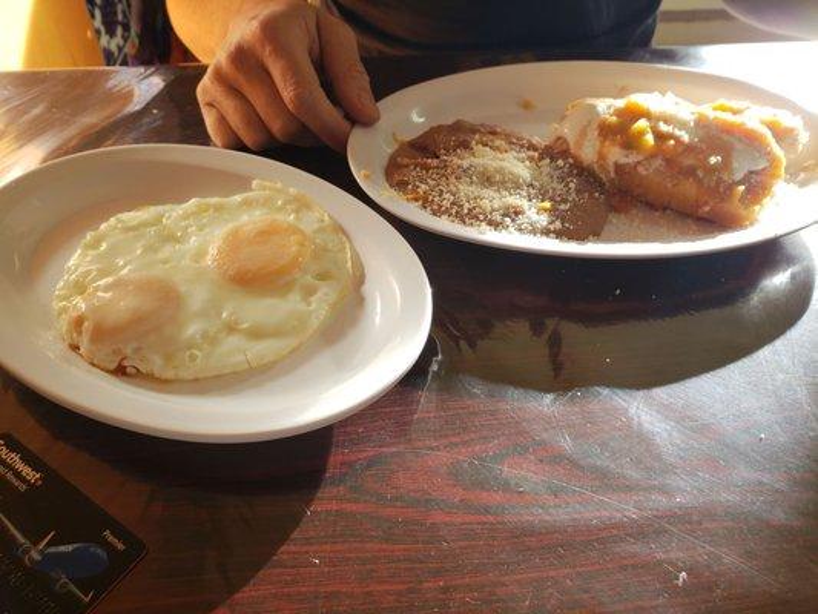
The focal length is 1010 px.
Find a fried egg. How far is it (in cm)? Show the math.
Position in the image: (204, 283)
Edges: (57, 316), (355, 255)
Size in pixels = √((355 − 57)² + (316 − 255)²) = 304 px
Actual size ≈ 14.0 cm
Distance from the camera = focal length × actual size ÷ size in pixels = 1010 × 14.0 ÷ 304 = 46.5 cm
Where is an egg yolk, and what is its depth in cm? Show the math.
Position in the image: (126, 309)
Edges: (74, 327), (178, 292)
Size in pixels = √((178 − 74)² + (327 − 292)²) = 110 px
Actual size ≈ 4.8 cm
Distance from the camera = focal length × actual size ÷ size in pixels = 1010 × 4.8 ÷ 110 = 44.1 cm
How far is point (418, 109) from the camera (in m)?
0.633
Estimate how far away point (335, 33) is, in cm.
59.9
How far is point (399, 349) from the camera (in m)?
0.433
